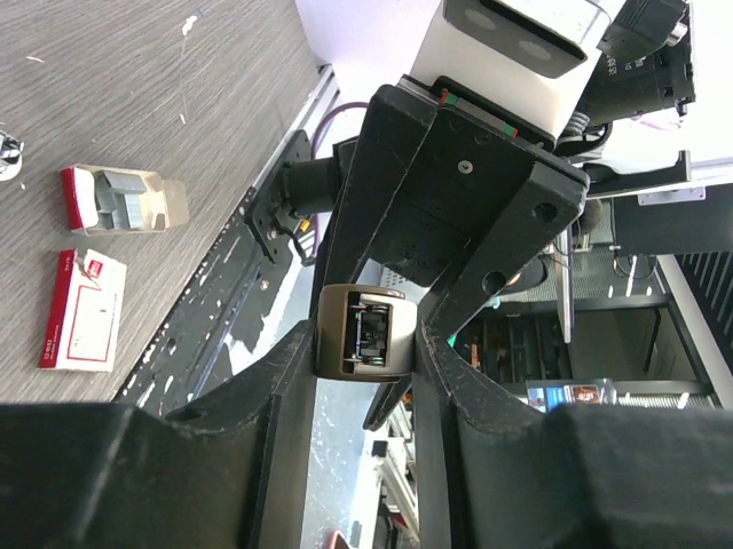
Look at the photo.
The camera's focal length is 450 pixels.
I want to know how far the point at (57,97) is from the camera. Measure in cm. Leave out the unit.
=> 27
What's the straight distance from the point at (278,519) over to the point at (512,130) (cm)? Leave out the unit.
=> 14
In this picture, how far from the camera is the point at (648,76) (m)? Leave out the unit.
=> 0.19
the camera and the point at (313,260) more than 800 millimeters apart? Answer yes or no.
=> No.
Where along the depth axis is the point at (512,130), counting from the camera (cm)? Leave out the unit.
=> 16
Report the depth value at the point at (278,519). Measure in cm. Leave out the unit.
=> 5
